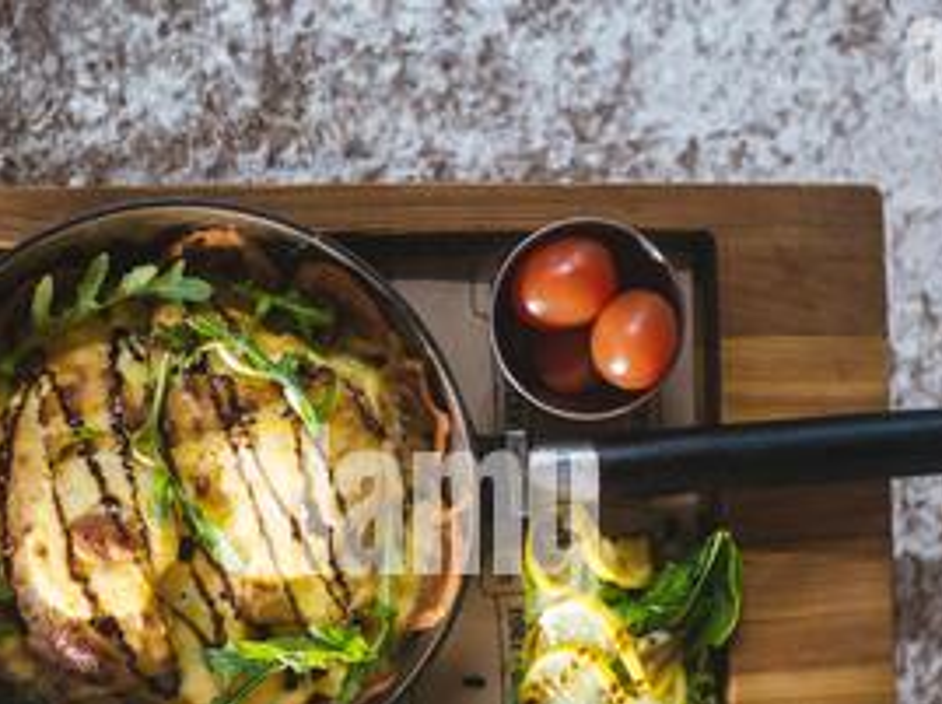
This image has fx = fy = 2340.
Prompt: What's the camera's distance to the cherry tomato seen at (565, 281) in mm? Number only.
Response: 788

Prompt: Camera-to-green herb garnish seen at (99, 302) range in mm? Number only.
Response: 775

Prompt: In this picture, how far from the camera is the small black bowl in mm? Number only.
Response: 800

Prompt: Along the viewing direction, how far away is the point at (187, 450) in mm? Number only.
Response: 770

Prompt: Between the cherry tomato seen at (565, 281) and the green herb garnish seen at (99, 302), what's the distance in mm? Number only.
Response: 156

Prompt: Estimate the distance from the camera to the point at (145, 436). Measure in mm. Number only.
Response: 759

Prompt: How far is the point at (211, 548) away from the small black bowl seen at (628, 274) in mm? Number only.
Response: 171

